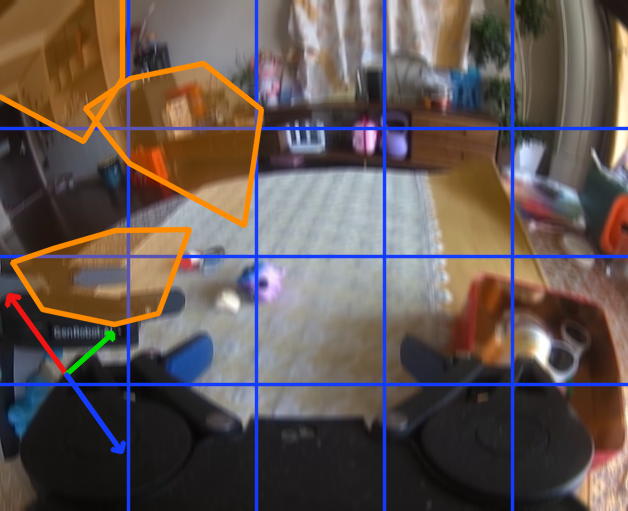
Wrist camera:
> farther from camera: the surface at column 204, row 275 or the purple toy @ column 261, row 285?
the surface at column 204, row 275
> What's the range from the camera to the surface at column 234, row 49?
170cm
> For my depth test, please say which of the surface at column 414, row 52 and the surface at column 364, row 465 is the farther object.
the surface at column 414, row 52
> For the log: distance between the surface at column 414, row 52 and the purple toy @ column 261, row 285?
166cm
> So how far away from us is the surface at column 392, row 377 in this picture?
26cm
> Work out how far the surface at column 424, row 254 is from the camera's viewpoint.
40cm
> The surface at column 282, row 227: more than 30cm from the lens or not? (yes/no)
yes
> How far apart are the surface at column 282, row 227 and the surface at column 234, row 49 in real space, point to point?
206cm
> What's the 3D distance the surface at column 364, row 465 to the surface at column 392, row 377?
24cm
